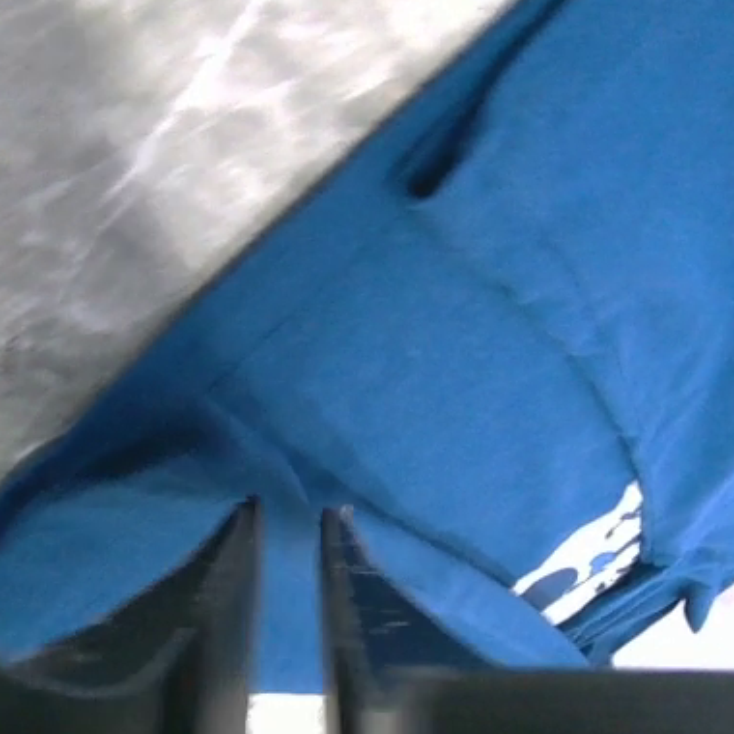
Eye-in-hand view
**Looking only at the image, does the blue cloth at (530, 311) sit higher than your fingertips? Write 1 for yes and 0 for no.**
1

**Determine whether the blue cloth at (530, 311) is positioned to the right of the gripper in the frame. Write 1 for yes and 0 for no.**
1

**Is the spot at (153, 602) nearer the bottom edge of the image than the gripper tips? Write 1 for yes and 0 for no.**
1

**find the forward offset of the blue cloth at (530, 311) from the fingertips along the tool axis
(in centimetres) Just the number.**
6.6

